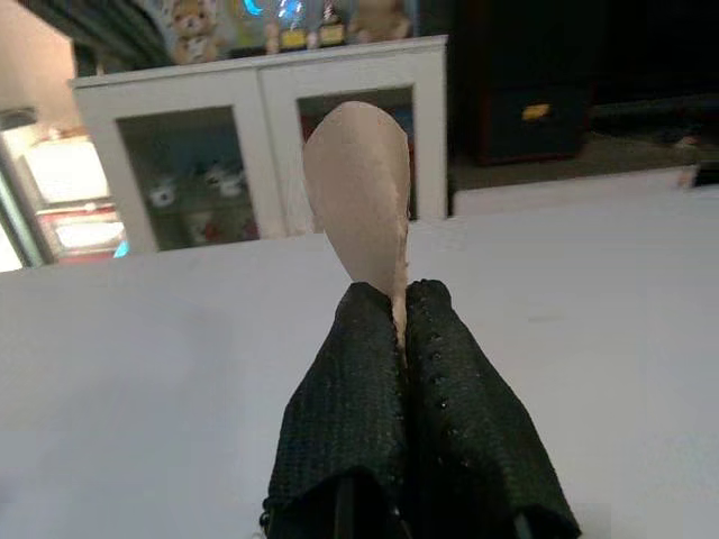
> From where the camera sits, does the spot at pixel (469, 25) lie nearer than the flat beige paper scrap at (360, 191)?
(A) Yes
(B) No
(B) No
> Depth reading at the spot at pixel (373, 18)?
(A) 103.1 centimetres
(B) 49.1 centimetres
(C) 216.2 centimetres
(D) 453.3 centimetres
(A) 103.1 centimetres
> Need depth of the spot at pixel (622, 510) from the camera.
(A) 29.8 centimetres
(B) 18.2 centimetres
(B) 18.2 centimetres
